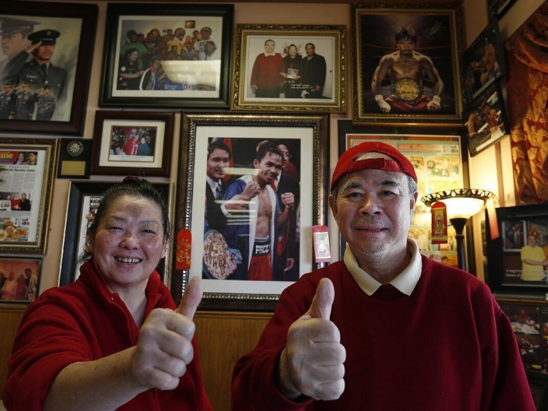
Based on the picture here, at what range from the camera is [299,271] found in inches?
94.2

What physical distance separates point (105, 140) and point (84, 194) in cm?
39

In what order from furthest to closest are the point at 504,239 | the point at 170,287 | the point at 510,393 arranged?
the point at 170,287 → the point at 504,239 → the point at 510,393

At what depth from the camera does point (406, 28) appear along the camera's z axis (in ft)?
8.81

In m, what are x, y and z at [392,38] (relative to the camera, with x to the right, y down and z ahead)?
(0.82, -1.15, 2.67)

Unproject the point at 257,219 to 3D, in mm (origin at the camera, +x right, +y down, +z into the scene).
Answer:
(-105, 91, 2448)

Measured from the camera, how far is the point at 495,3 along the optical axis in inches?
87.3

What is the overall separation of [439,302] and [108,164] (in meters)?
2.20

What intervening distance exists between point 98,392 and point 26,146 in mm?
2383

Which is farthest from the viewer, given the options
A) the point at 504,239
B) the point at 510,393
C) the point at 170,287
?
the point at 170,287

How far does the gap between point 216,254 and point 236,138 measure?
0.77 meters

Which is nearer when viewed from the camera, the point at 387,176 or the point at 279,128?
the point at 387,176

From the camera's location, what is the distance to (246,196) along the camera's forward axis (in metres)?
2.47

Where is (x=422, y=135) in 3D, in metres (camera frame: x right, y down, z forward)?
(0.97, -0.46, 2.55)

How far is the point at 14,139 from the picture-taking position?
2.55 meters

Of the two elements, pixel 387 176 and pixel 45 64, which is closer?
pixel 387 176

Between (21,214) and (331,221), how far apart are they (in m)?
2.01

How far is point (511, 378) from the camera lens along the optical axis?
3.28ft

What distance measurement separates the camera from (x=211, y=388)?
222cm

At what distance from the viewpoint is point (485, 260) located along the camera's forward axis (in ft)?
7.40

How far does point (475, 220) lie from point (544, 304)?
2.53ft

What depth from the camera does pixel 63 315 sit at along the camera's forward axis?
0.98 meters
